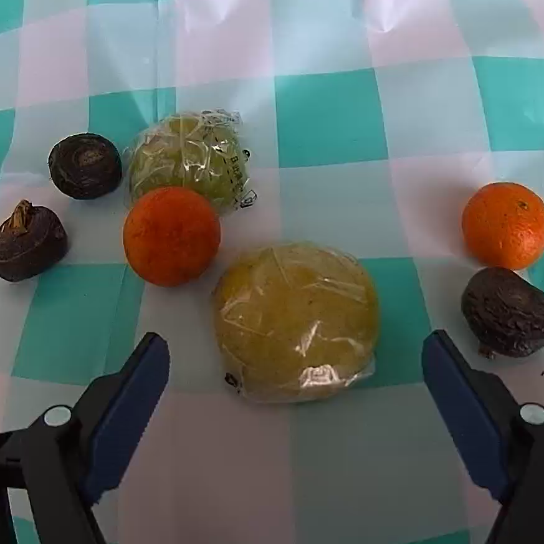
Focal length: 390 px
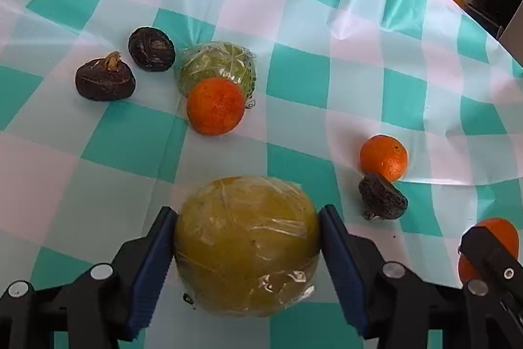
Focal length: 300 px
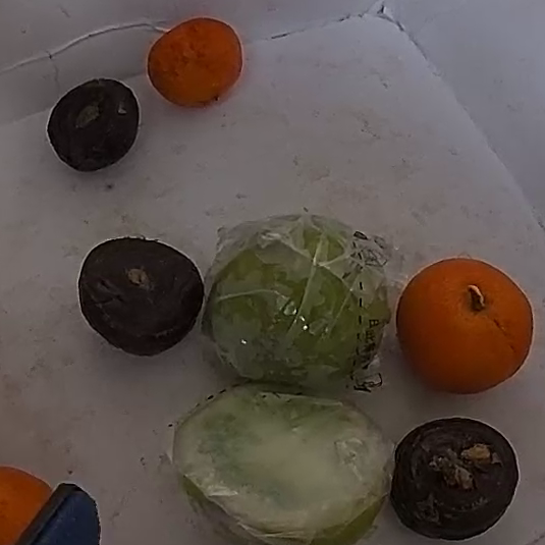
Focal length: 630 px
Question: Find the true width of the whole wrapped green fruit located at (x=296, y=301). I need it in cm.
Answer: 5.8 cm

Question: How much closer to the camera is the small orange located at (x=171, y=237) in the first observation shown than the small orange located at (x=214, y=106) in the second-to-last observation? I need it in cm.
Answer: 5.3 cm

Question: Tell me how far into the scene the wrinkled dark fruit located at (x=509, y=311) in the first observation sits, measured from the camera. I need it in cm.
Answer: 12.1 cm

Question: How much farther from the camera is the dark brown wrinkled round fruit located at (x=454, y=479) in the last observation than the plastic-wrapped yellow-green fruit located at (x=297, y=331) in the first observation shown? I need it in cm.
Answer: 7.0 cm

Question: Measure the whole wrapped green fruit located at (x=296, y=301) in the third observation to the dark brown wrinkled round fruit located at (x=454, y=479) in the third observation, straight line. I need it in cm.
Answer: 7.2 cm

